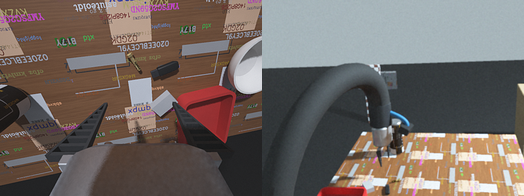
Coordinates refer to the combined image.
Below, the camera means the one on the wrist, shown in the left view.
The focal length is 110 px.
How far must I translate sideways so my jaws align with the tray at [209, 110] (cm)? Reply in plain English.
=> Seen from the wrist camera, the tray at [209, 110] is offset from the fingertips by 15.0 cm right.
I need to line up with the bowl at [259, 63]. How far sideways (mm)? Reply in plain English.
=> The off-center distance of the bowl at [259, 63] from the gripper centerline is 222 mm right.
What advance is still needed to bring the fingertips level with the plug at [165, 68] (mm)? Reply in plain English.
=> Projected onto the approach axis, the distance from the fingertips to the plug at [165, 68] comes to 71 mm.
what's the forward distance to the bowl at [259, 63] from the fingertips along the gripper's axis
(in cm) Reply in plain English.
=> The axial distance from the jaws to the bowl at [259, 63] is 10.1 cm.
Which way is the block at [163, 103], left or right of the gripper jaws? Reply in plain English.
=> For alignment with the block at [163, 103], the direction of travel is right.
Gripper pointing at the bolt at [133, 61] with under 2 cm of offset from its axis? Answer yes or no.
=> No.
